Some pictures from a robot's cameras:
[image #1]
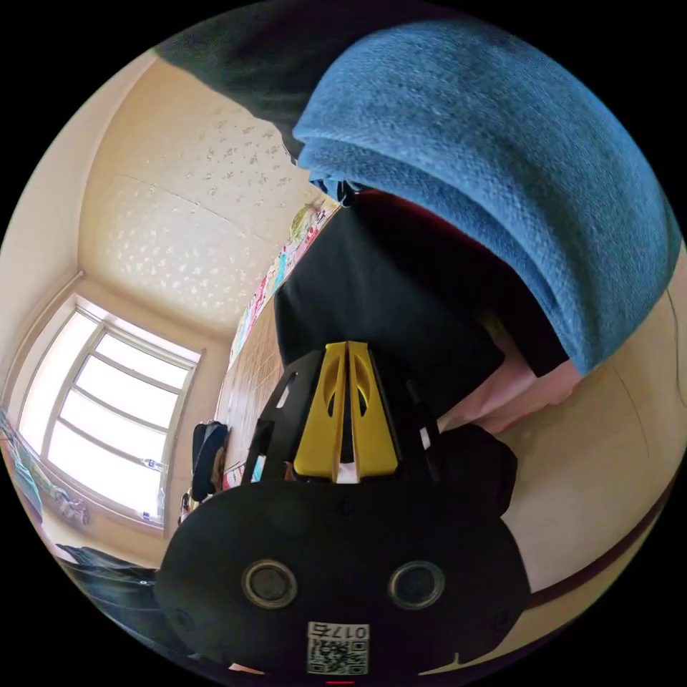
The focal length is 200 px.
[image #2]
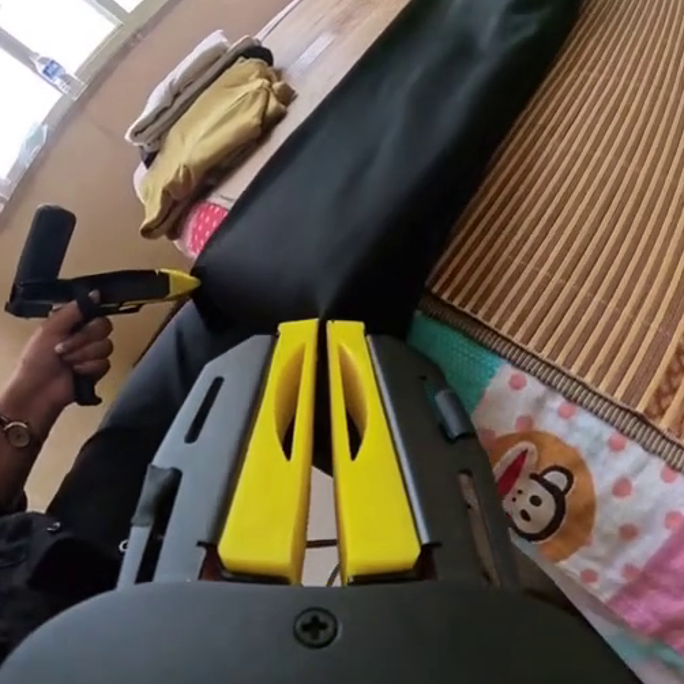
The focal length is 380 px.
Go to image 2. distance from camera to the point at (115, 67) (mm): 1022
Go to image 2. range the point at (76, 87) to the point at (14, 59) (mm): 345
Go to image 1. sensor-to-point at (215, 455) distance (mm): 660
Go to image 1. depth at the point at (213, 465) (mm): 636
